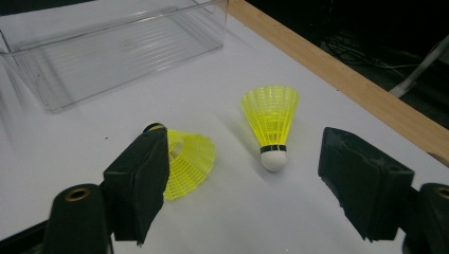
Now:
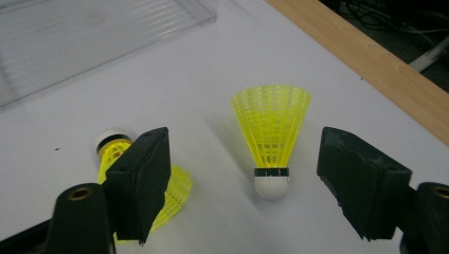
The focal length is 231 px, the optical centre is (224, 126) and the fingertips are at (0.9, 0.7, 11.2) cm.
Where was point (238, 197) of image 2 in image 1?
[249, 171]
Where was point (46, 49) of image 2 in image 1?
[92, 67]
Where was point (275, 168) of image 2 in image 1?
[276, 145]
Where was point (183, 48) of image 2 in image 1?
[198, 67]
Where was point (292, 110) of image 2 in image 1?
[286, 103]
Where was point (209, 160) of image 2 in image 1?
[224, 146]
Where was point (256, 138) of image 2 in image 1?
[261, 124]
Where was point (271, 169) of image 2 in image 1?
[273, 145]
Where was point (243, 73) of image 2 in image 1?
[245, 85]
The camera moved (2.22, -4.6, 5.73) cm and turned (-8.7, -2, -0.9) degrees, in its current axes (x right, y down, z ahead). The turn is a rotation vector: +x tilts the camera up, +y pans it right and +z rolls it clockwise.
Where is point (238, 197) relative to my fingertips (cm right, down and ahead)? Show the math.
In image 1: (249, 171)
Lens distortion: small
With the camera's turn undone = (249, 171) rotated by (8.7, 2, 0.9) degrees = (256, 136)
Shift in y = 136 − 197 = -61 px
Pixels from centre = 136 − 126 = 10 px
Depth = (focal length × move down − pixels from centre × move ahead) / shift = (231 × (-4.6) − 10 × 5.73) / (-61) = (-1062.6 − 57.3) / (-61) = -1119.9 / (-61) = 18.4 cm
Right of the camera = (x − centre x) × depth / focal length = (238 − 224) × 18.4 / 231 = 1.1 cm
Down from the camera = (y − centre y) × depth / focal length = (197 − 126) × 18.4 / 231 = 5.7 cm
Offset = (right, down, depth) − fingertips = (1.1, 5.7, 18.4) − (0.9, 0.7, 11.2) = (0.2, 5.0, 7.2) cm
Would the fingertips close on that exact spot? no
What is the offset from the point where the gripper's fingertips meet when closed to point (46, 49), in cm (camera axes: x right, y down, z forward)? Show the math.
In image 1: (92, 67)
Lens distortion: small
With the camera's turn undone = (92, 67) rotated by (8.7, 2, 0.9) degrees = (97, 27)
Shift in x = 97 − 46 = 51 px
Pixels from centre = 97 − 224 = -127 px
Depth = (focal length × move right − pixels from centre × move ahead) / shift = (231 × 2.22 − (-127) × 5.73) / 51 = (512.82 − (-727.71)) / 51 = 1240.53 / 51 = 24.3 cm
Right of the camera ≈ -18.9 cm
Down from the camera ≈ -8.3 cm
Offset = (right, down, depth) − fingertips = (-18.9, -8.3, 24.3) − (0.9, 0.7, 11.2) = (-19.8, -9.0, 13.1) cm
Would the fingertips close on that exact spot? no
